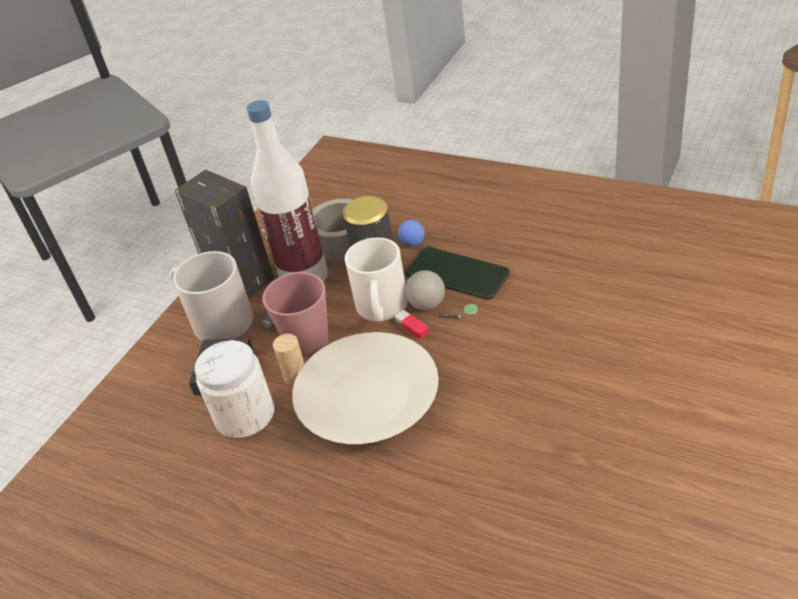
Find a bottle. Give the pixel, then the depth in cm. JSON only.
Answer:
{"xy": [283, 200], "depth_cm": 121.4}

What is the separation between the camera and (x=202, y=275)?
50.72 inches

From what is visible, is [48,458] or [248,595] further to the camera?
[48,458]

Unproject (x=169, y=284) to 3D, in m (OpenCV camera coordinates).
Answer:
(-0.666, -0.042, 2.511)

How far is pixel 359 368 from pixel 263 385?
0.145m

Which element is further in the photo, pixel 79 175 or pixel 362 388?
pixel 79 175

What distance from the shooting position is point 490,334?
120.7 centimetres

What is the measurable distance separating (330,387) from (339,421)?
6.3cm

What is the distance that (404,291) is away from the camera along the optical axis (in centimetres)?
125.5

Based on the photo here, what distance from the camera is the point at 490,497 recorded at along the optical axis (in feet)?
3.321

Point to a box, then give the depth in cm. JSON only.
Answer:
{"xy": [226, 225], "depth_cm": 123.8}

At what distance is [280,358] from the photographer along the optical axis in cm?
115.2

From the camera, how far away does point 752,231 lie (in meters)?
1.291

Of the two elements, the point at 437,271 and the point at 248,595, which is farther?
the point at 437,271

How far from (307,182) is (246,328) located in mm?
371

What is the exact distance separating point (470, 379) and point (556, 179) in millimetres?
464

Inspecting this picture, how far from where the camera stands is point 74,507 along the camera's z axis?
108.2cm

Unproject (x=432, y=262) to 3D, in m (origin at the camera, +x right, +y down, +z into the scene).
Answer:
(0.051, -0.057, 1.324)

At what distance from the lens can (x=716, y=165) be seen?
8.480 ft
